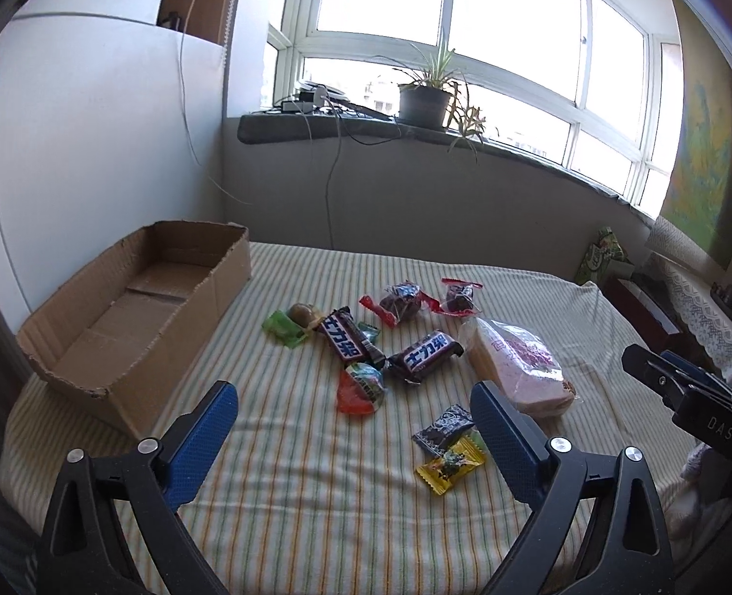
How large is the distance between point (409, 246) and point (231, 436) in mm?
684

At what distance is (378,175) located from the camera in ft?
2.23

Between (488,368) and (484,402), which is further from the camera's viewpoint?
(488,368)

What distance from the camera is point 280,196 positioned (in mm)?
700

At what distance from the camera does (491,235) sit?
2.538 ft

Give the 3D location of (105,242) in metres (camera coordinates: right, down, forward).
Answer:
(-0.365, -0.079, 0.291)

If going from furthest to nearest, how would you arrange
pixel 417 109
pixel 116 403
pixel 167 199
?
pixel 417 109
pixel 167 199
pixel 116 403

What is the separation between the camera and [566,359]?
11.35 inches

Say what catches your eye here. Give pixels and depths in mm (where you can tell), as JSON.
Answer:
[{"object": "red-green candy", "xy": [361, 387], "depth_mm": 216}, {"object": "bagged bread loaf", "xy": [519, 365], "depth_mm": 217}, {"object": "empty cardboard box", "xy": [134, 317], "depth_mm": 249}, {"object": "white cabinet", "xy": [86, 139]}, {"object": "yellow packet", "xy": [450, 463], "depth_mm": 174}]

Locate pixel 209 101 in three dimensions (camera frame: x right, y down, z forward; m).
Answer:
(-0.350, -0.447, 0.492)

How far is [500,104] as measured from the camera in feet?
3.87

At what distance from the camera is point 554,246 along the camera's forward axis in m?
0.80

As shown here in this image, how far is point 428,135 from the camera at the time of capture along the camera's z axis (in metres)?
0.63

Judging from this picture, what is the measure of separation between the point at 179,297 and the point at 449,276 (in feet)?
1.16

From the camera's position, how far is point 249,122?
23.29 inches

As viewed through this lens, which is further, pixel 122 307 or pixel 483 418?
pixel 122 307

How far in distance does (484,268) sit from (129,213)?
22.54 inches

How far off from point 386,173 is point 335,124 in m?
0.17
